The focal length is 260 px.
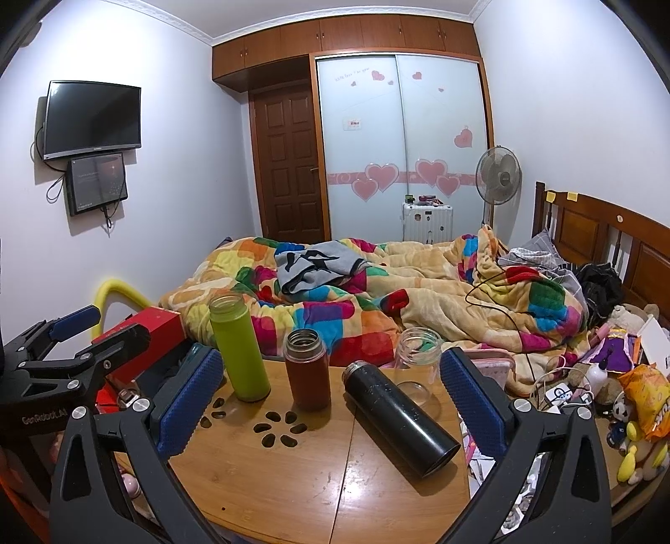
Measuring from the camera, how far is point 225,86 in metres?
2.115

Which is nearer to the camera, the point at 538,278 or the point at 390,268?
the point at 538,278

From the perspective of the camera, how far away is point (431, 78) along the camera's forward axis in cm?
163.7

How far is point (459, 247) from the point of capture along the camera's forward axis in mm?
1026

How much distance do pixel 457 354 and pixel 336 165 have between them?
2.296 metres

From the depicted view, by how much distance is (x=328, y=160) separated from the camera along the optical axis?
7.020 feet

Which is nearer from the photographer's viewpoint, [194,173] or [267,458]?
[267,458]

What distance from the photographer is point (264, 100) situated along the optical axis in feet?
8.163

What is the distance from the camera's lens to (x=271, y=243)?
130.4 cm

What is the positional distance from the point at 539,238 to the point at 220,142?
283.6 centimetres

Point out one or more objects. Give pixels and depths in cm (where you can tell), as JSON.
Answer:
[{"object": "lime green bottle", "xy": [240, 348], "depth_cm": 35.5}, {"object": "round wooden table", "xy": [293, 481], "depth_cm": 25.3}, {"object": "black flask", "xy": [400, 418], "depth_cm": 28.1}, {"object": "red-brown flask", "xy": [307, 369], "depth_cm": 33.7}, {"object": "clear glass jar", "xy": [416, 362]}]

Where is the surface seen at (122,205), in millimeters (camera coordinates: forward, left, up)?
(1164, 1268, 446)

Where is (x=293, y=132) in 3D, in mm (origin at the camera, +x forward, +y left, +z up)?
(2610, 402, 1669)

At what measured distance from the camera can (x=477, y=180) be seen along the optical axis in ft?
4.833

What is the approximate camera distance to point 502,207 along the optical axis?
5.958 feet

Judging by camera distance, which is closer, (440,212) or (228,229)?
(440,212)

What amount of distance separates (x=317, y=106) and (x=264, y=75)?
91.1cm

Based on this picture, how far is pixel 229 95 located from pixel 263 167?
101.1 centimetres
